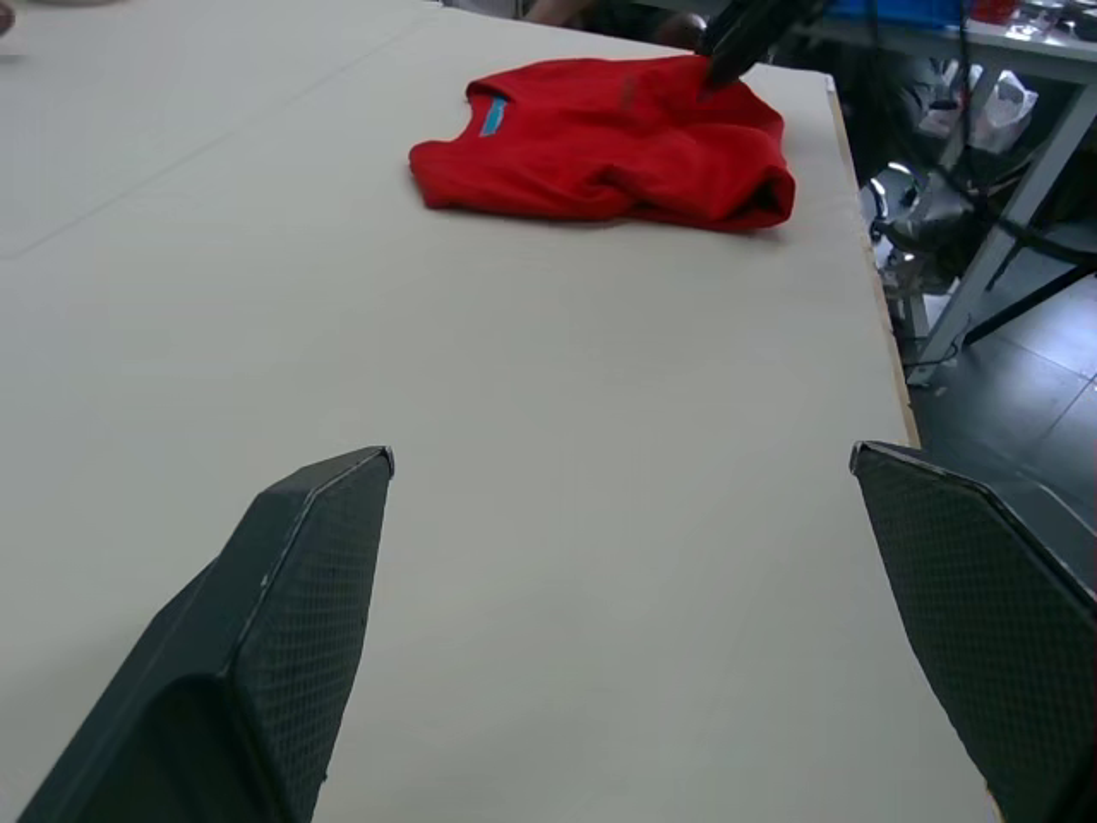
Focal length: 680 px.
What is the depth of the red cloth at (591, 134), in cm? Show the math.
Real size ≈ 19.9 cm
Opposite edges: (469, 126), (778, 148)
Size in the image = √((778 - 469)² + (148 - 126)²) = 310 px
Depth = focal length · real size / size in the image = 680 · 19.9 / 310 = 43.7 cm
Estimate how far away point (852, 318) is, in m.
0.339
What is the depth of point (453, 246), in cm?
34.2
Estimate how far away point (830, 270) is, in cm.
37.2
